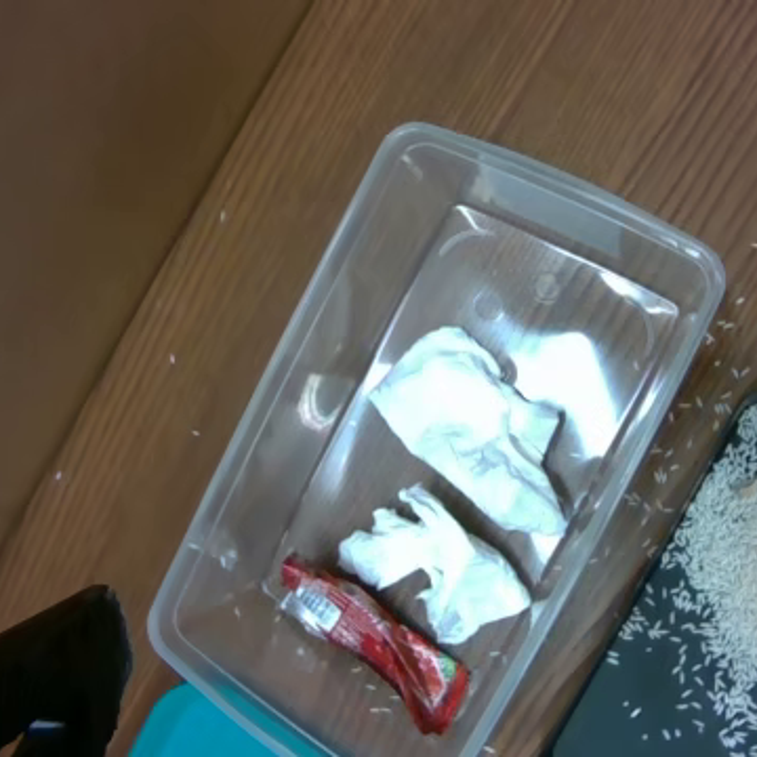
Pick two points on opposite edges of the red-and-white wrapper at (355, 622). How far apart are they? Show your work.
Actual span: about 13.7 cm
Opposite edges: (285, 561), (457, 710)
Span in pixels = sqrt((457 - 285)^2 + (710 - 561)^2) = 228 px
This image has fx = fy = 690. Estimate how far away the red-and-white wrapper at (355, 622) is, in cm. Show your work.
Depth = focal length * actual span / span in pixels = 690 * 13.7 / 228 = 41.5 cm
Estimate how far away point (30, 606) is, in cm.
51.2
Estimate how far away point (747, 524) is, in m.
0.379
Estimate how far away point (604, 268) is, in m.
0.412
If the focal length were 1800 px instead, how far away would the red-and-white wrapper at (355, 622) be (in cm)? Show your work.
Depth = focal length * actual span / span in pixels = 1800 * 13.7 / 228 = 108.2 cm
